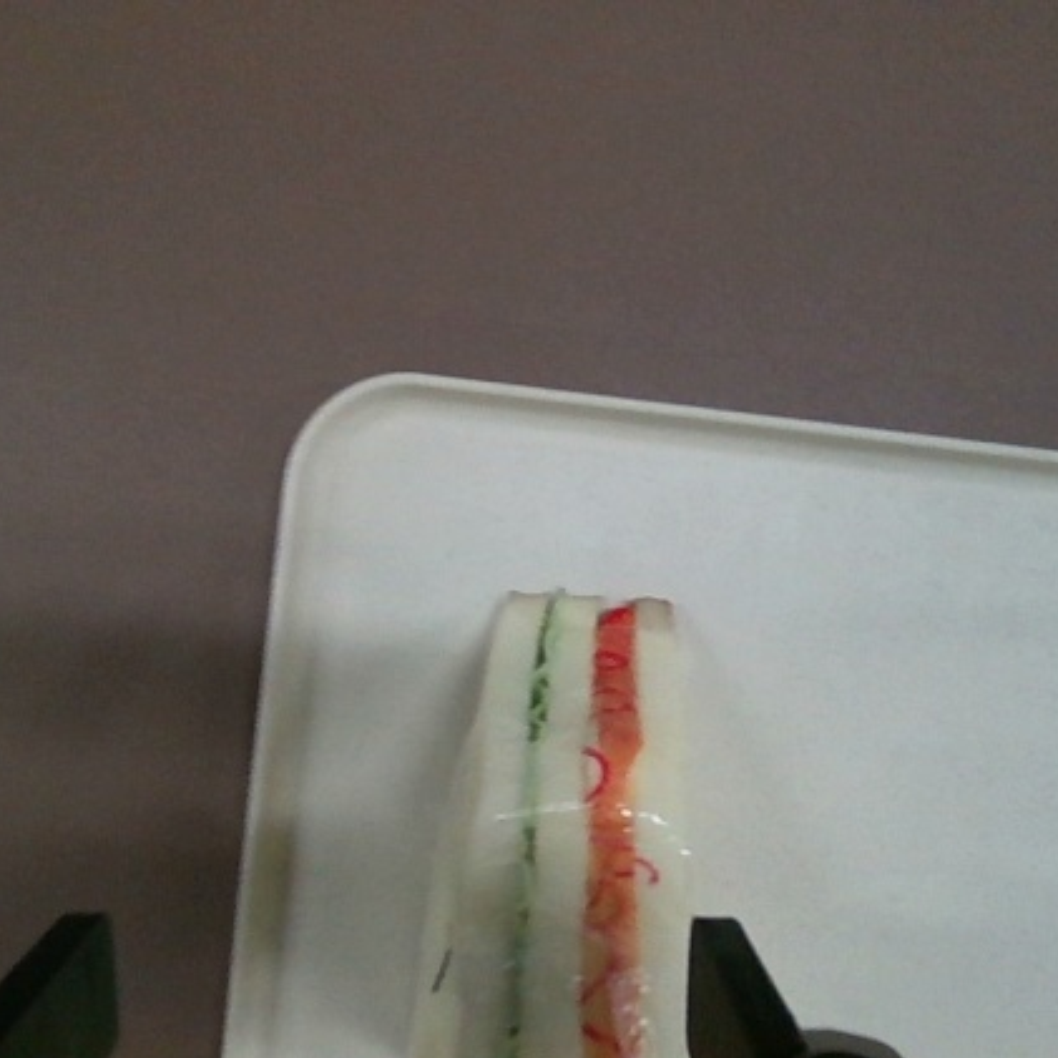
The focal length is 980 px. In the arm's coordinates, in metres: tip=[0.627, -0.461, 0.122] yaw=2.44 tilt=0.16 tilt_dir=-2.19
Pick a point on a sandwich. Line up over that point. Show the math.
Sandwich: at (574, 883)
Going straight down, the gripper lands at: (444, 791)
Offset right in the picture ≈ 0.031 m
Offset up in the picture ≈ -0.005 m
Picture right, in the arm's axes = (cos(yaw), sin(yaw)) = (cos(2.44), sin(2.44)) = (-0.764, 0.645)
Picture up, in the arm's axes = (-sin(yaw), cos(yaw)) = (-0.645, -0.764)
Move = offset right × picture right + offset up × picture up = 0.031 × (-0.764, 0.645) + (-0.005) × (-0.645, -0.764) = (-0.020, 0.024) m
New position = tip + move = (0.627, -0.461) + (-0.020, 0.024) = (0.607, -0.437) m
Distance to move = √((-0.020)² + 0.024²) = 0.031 m
Lined up already (within 0.02 m)? 0.031 ≥ 0.02, so no
